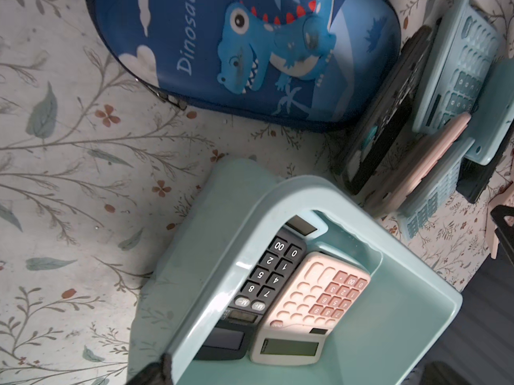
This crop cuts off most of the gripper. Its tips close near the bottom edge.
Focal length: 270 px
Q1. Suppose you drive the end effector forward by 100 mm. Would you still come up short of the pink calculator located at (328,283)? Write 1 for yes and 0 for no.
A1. 1

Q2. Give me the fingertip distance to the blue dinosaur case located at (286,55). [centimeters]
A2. approx. 19 cm

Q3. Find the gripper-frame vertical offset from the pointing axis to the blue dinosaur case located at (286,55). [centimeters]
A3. up: 10 cm

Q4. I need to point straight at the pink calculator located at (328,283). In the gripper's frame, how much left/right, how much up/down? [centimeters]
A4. right: 4 cm, then down: 11 cm

